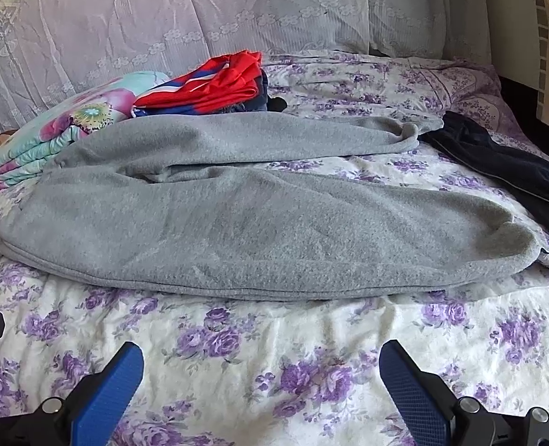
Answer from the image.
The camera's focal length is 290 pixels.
### What's the depth to the spot at (x=284, y=56) in metres? A rough figure will do.
~0.71 meters

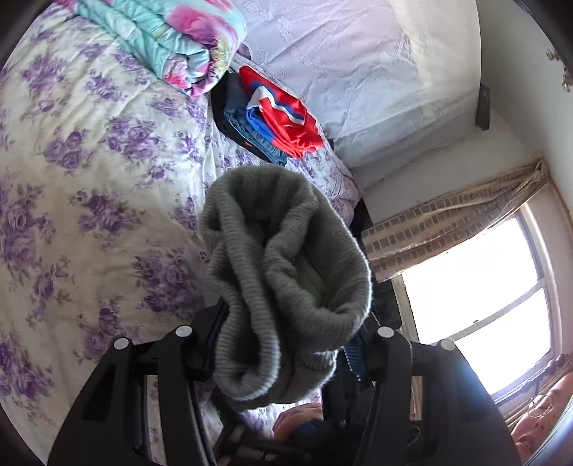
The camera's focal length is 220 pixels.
### What's the depth to the spot at (x=392, y=220) in metres? A rough figure will do.
~1.01 meters

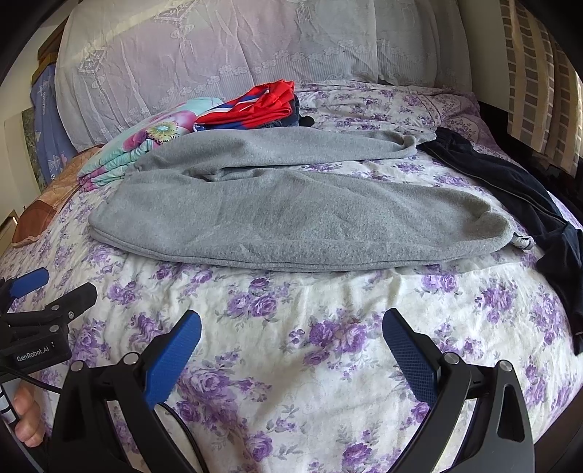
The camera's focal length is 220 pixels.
### What's the depth to the spot at (x=120, y=170) in metres? A rough figure will do.
~0.46 meters

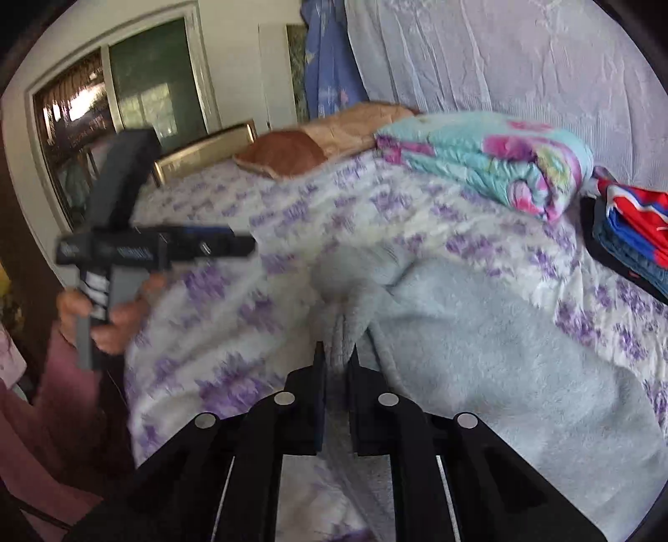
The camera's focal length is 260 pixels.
### What's the depth to the spot at (x=512, y=393) in metres? A rough figure will do.
~0.13 meters

